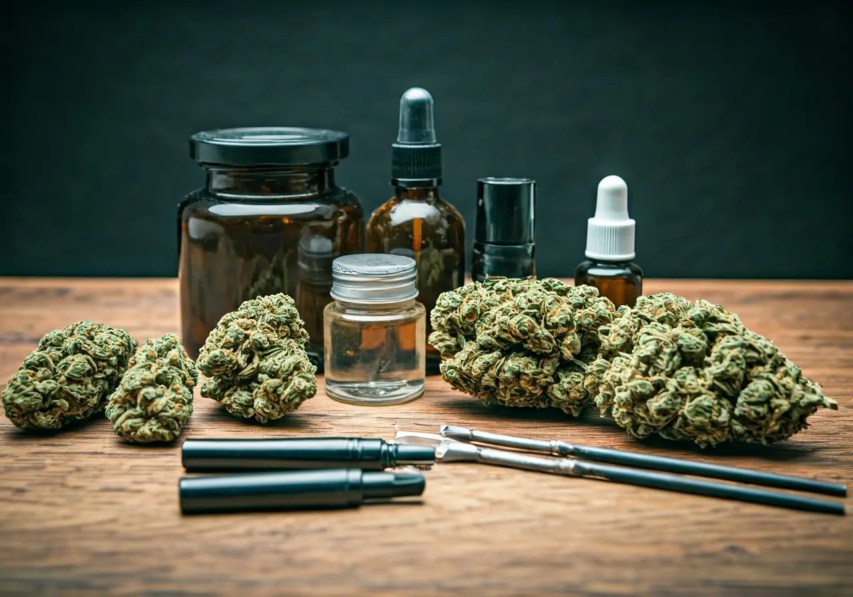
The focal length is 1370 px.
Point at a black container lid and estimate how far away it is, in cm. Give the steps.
Position in the image: (268, 145)
Endpoints: (189, 146), (348, 145)
Span in the image = √((348 - 189)² + (146 - 145)²) = 159 px
Actual span ≈ 5.6 cm
Depth = focal length × actual span / span in the image = 1370 × 5.6 / 159 = 48.3 cm
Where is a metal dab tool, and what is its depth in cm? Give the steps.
Position in the image: (612, 472)
Endpoints: (394, 438), (844, 510)
Span in the image = √((844 - 394)² + (510 - 438)²) = 456 px
Actual span ≈ 13.3 cm
Depth = focal length × actual span / span in the image = 1370 × 13.3 / 456 = 40.0 cm
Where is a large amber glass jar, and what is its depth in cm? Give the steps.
Position in the image: (264, 226)
Endpoints: (194, 357), (307, 128)
Span in the image = √((307 - 194)² + (357 - 128)²) = 255 px
Actual span ≈ 9.0 cm
Depth = focal length × actual span / span in the image = 1370 × 9.0 / 255 = 48.4 cm
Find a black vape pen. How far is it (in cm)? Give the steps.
Position in the image: (300, 454)
Endpoints: (181, 454), (433, 453)
Span in the image = √((433 - 181)² + (454 - 453)²) = 252 px
Actual span ≈ 7.3 cm
Depth = focal length × actual span / span in the image = 1370 × 7.3 / 252 = 39.7 cm
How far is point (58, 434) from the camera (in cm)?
43.4
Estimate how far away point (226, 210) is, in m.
0.476
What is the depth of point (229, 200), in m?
0.482
